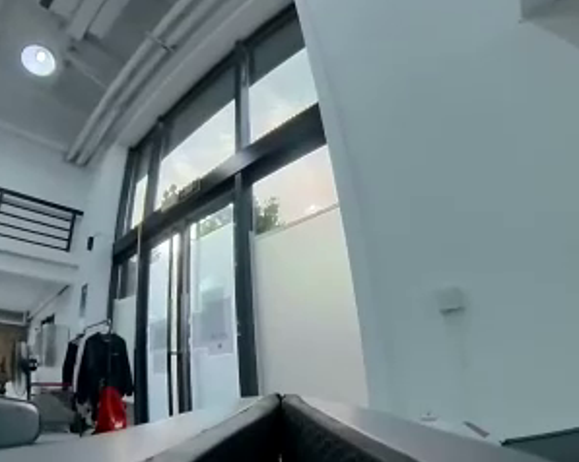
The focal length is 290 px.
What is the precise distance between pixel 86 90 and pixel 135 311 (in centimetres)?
380.8

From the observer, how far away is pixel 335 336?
1532mm

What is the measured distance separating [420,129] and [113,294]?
394.2cm

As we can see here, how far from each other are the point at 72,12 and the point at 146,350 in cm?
438.2

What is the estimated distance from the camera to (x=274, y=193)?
2.14 metres

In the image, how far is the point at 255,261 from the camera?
2.07 m

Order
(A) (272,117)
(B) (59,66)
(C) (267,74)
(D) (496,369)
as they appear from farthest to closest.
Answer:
(B) (59,66), (C) (267,74), (A) (272,117), (D) (496,369)

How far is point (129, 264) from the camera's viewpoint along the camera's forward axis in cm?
344.8

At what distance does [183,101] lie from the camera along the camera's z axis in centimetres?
365.2

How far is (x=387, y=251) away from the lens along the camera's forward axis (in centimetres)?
116.8

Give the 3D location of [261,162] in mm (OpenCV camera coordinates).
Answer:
(-215, -533, 2227)

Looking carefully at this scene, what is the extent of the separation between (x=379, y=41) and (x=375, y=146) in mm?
697

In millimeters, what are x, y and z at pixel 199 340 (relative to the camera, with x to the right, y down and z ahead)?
(-726, 878, 2190)

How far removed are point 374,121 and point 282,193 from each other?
0.89 metres

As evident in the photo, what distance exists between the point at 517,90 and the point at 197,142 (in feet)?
9.49

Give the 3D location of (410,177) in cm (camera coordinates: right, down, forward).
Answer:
(51.3, -23.0, 119.0)

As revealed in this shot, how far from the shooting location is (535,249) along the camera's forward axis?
833 mm

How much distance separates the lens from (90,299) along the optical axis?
10.841ft

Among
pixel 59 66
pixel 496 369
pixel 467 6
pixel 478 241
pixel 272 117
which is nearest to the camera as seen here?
pixel 496 369

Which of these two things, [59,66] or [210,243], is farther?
[59,66]

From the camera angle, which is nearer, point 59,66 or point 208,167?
point 208,167

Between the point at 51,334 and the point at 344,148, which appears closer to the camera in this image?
the point at 344,148

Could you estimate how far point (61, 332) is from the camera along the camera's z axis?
366.4cm
